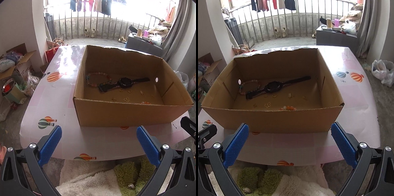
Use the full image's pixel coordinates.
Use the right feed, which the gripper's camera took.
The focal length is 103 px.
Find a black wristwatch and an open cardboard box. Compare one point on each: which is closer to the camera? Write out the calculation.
Black wristwatch: at (273, 87), depth ≈ 32.5 cm
Open cardboard box: at (271, 118), depth ≈ 17.4 cm
Depths: 17.4 < 32.5
Closer: open cardboard box
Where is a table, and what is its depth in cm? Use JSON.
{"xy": [359, 103], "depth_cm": 26.9}
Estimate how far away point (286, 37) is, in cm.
204.0
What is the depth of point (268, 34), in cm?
199.5
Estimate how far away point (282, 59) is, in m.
0.315
